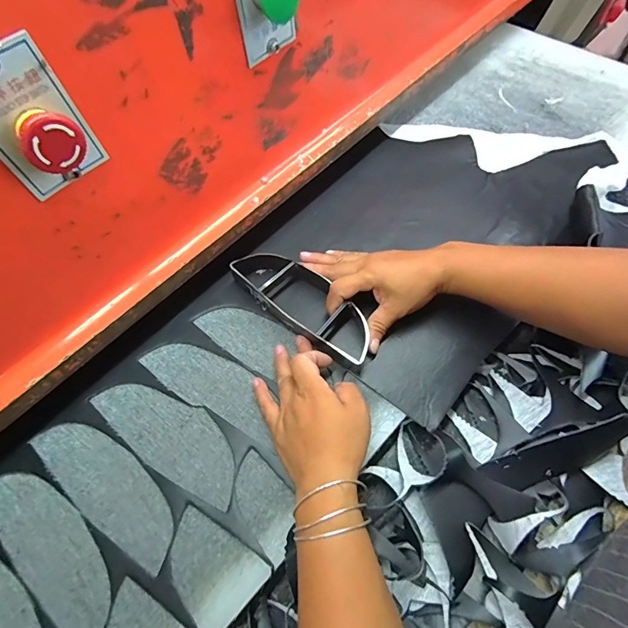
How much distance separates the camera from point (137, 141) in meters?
0.312

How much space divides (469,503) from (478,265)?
22.5 cm

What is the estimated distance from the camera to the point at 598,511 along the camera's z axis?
33.8 centimetres

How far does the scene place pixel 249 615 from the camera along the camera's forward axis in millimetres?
339

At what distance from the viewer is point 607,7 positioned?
0.880m

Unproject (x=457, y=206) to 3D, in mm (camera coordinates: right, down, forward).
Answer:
(191, -143, 507)

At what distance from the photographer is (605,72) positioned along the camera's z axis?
61.4 centimetres

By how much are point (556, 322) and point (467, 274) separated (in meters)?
0.092

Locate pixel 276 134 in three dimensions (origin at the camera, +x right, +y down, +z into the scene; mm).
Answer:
(-42, -201, 425)

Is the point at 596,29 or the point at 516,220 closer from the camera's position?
the point at 516,220

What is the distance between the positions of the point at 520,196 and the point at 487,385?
262 mm

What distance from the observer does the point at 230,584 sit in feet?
1.070

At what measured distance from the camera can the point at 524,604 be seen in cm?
29.3

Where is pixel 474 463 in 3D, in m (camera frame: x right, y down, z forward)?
(0.163, 0.151, 0.386)

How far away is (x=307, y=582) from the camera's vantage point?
0.275 meters

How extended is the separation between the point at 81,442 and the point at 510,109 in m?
0.733

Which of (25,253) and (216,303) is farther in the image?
(216,303)

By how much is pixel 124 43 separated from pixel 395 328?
0.347 m

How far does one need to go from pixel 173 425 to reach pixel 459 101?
24.66 inches

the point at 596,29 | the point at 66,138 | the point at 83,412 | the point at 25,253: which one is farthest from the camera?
the point at 596,29

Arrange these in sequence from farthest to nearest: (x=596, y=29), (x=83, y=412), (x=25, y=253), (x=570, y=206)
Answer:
1. (x=596, y=29)
2. (x=570, y=206)
3. (x=83, y=412)
4. (x=25, y=253)

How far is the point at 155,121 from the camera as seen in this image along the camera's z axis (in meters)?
0.314

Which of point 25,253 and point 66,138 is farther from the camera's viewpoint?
point 25,253
